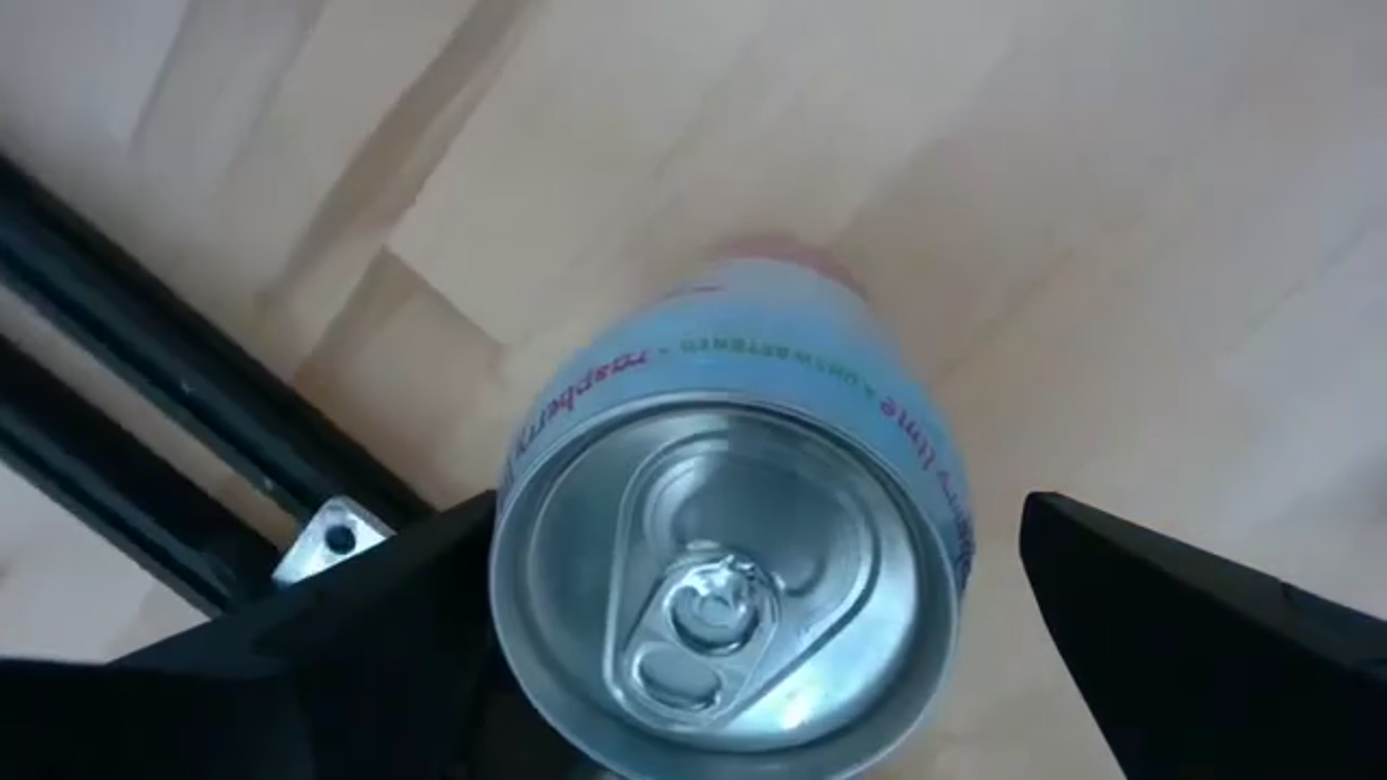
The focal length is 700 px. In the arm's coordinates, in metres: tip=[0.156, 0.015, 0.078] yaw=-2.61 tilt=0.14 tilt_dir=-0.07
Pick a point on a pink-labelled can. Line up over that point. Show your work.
Pink-labelled can: pixel (727, 575)
Spot straight below the gripper: (764, 520)
Offset right in the image ≈ -0.004 m
Offset up in the image ≈ 0.006 m, ignoring height (the point only appears below the landing spot because of the viewpoint)
Image right, in the arm's axes = (cos(yaw), sin(yaw)) = (cos(-2.61), sin(-2.61)) = (-0.862, -0.507)
Image up, in the arm's axes = (-sin(yaw), cos(yaw)) = (0.507, -0.862)
Move = offset right · image right + offset up · image up = -0.004 · (-0.862, -0.507) + 0.006 · (0.507, -0.862) = (0.006, -0.003) m
Goal = tip + move = (0.156, 0.015) + (0.006, -0.003) = (0.162, 0.012) m
Length of the move = √(0.006² + (-0.003)²) = 0.007 m
Lined up before moving (within 0.02 m)? 0.007 < 0.02, so yes
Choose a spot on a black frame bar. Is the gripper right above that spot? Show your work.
Black frame bar: pixel (150, 371)
Spot straight below the gripper: (764, 520)
Offset right in the image ≈ -0.177 m
Offset up in the image ≈ 0.003 m
Image right, in the arm's axes = (cos(yaw), sin(yaw)) = (cos(-2.61), sin(-2.61)) = (-0.862, -0.507)
Image up, in the arm's axes = (-sin(yaw), cos(yaw)) = (0.507, -0.862)
Move = offset right · image right + offset up · image up = -0.177 · (-0.862, -0.507) + 0.003 · (0.507, -0.862) = (0.154, 0.087) m
Goal = tip + move = (0.156, 0.015) + (0.154, 0.087) = (0.310, 0.102) m
Length of the move = √(0.154² + 0.087²) = 0.177 m
Lined up (within 0.02 m)? 0.177 ≥ 0.02, so no
